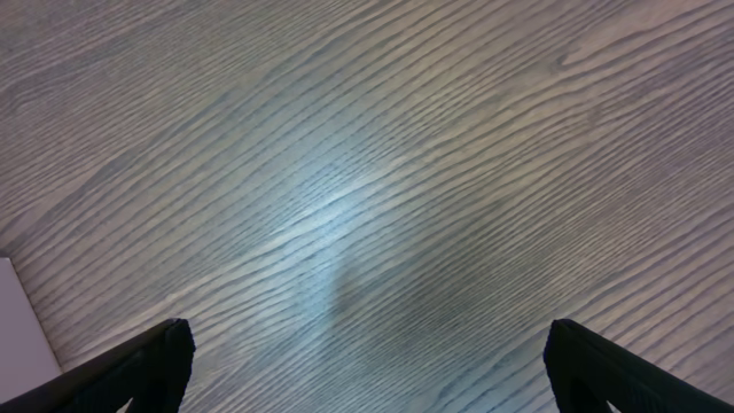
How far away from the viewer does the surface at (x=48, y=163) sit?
The depth is 29.9 cm.
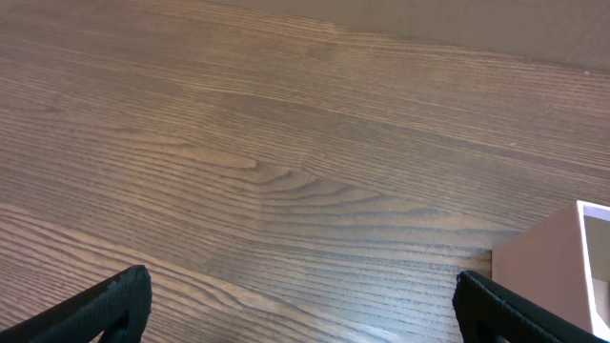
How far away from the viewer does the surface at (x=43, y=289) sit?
The depth is 26.3 cm.
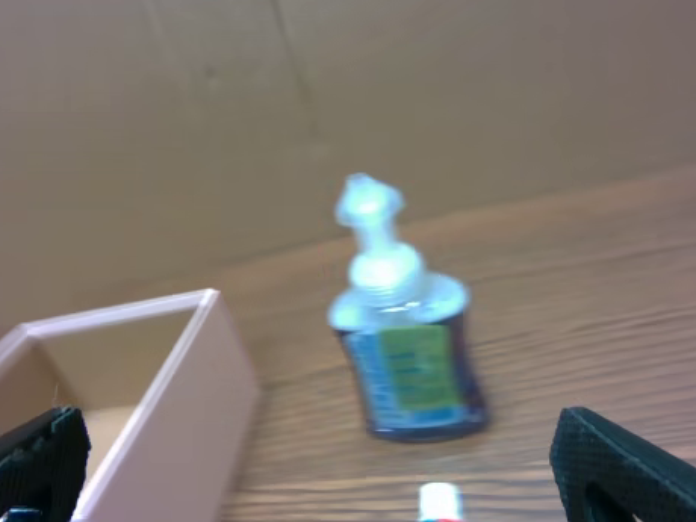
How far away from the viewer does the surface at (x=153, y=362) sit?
The depth is 40.4 cm.
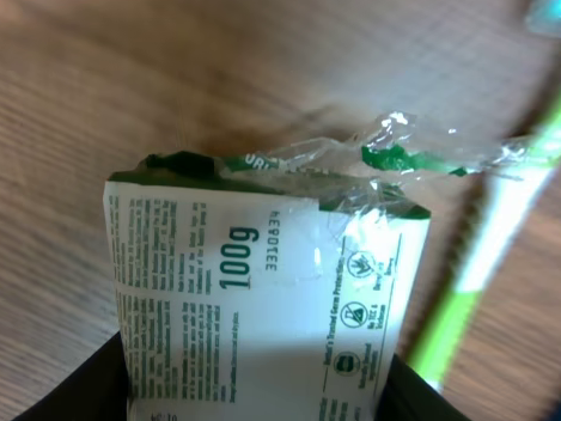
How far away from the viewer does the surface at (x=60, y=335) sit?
The depth is 12.3 cm.
